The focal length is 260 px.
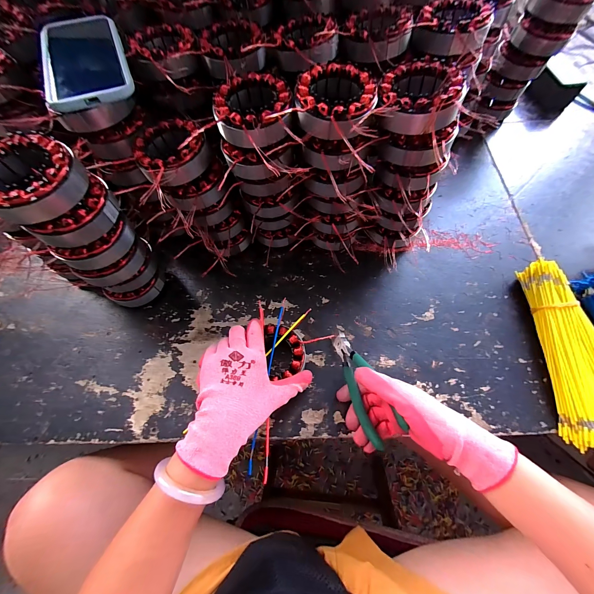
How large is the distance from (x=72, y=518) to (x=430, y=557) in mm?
479

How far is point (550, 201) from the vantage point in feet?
1.53

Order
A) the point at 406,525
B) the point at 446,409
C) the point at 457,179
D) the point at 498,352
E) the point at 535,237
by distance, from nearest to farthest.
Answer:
1. the point at 446,409
2. the point at 498,352
3. the point at 535,237
4. the point at 457,179
5. the point at 406,525

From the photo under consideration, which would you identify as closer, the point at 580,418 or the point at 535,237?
the point at 580,418

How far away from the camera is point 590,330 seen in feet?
1.12

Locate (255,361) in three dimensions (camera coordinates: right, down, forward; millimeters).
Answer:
(-47, 73, 294)

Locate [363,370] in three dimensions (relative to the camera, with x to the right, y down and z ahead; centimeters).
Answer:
(7.4, 8.2, 29.0)

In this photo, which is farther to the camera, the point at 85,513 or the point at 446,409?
the point at 85,513

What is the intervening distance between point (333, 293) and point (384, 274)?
9.3 cm

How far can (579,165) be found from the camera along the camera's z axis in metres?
0.50

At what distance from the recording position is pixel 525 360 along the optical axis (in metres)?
0.36

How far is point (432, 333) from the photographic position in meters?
0.39

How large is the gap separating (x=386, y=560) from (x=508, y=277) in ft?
1.54

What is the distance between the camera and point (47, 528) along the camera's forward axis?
0.936 feet

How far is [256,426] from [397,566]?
13.37 inches

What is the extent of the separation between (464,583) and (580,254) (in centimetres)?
50.7

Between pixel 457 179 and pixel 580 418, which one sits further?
pixel 457 179

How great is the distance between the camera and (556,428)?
329 millimetres

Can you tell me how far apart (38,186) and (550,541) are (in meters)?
0.52

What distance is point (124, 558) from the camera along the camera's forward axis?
22.6 cm

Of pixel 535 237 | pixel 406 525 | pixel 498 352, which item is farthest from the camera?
pixel 406 525

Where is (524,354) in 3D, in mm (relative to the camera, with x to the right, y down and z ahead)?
(321, 81, 367)

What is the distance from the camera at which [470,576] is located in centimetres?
34.5
